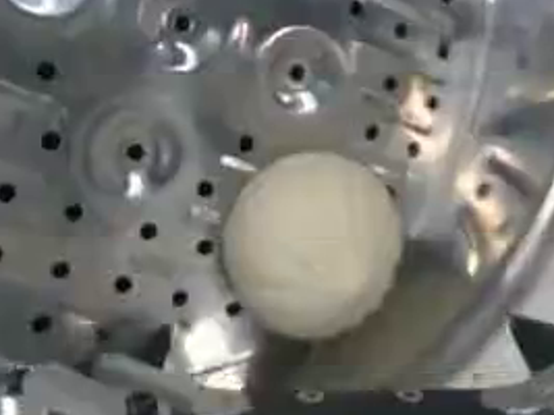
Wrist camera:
### The tray @ (15, 5) to the baozi @ (312, 243), how far, in cm?
13.5

### The point at (364, 19) to the point at (409, 366), how far, in cm?
14.0

### The point at (181, 324) to the point at (490, 123), how far, in cm?
15.7

### The point at (333, 250) to the point at (86, 272), how far, in cm?
9.5

### I'm checking: the point at (333, 250) further than 60 cm from the camera? Answer yes or no.
No.

